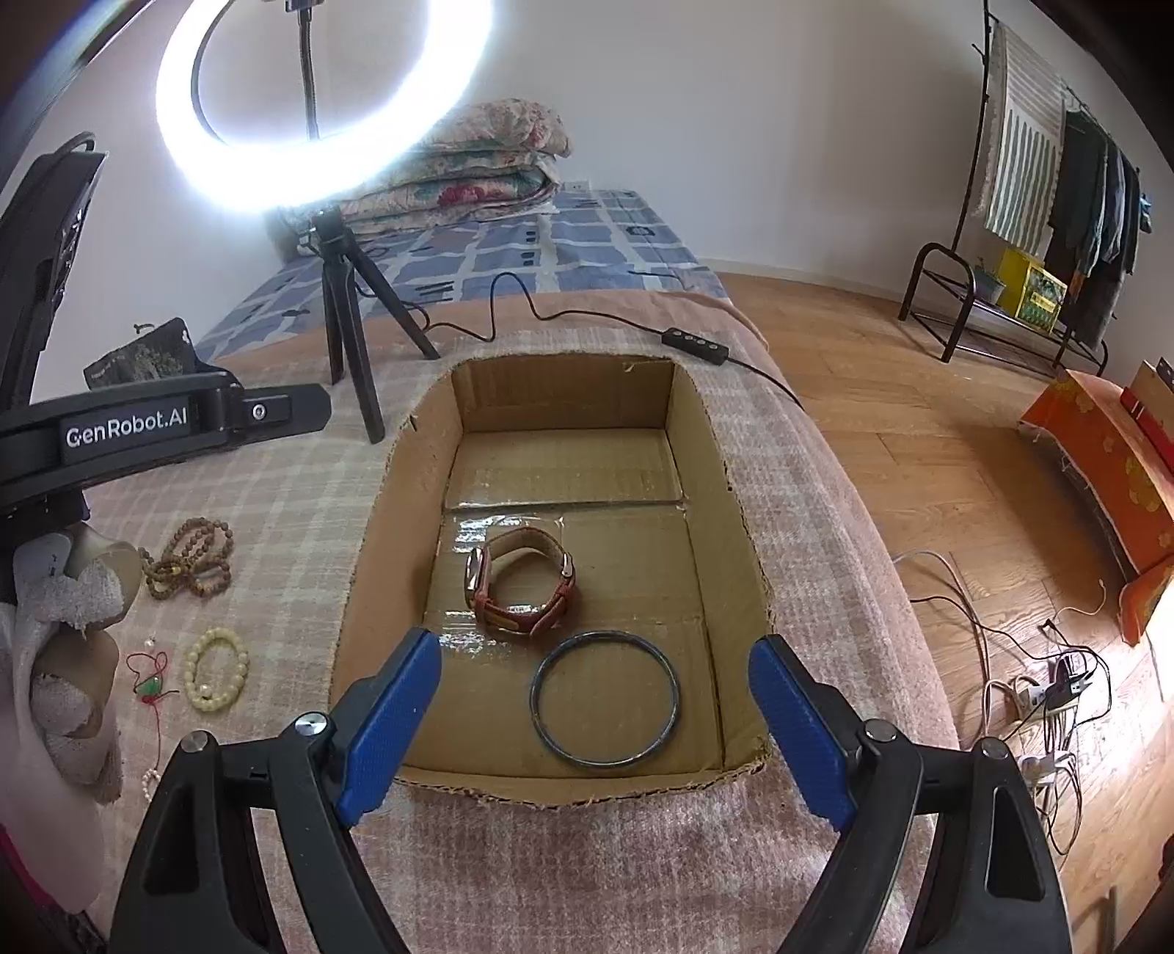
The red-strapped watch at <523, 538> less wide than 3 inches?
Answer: Yep
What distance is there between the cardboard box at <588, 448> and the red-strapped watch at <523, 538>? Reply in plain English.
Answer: The distance from the cardboard box at <588, 448> to the red-strapped watch at <523, 538> is 3.8 inches.
